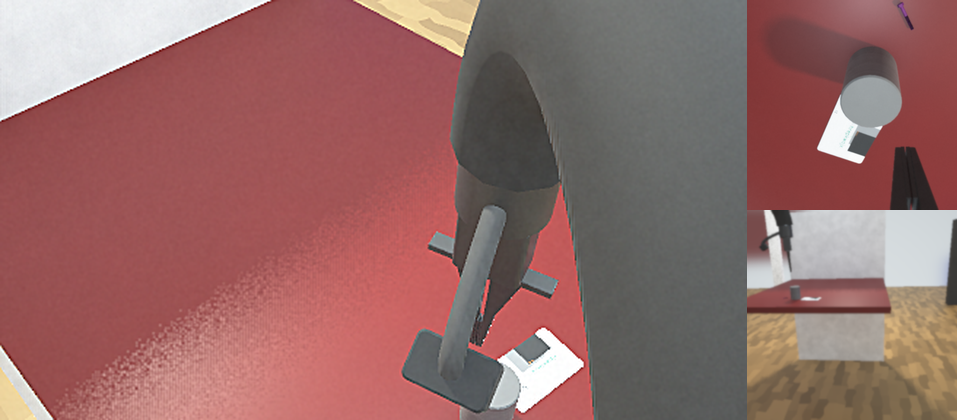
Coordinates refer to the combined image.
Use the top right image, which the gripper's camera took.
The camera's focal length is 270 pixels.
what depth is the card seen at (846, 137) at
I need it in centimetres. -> 29.5
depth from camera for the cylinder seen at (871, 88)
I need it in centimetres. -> 19.2
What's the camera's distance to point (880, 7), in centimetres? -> 21.9
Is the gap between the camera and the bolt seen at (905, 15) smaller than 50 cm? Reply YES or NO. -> YES
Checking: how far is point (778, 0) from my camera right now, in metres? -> 0.224
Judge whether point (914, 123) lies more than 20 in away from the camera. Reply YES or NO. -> NO
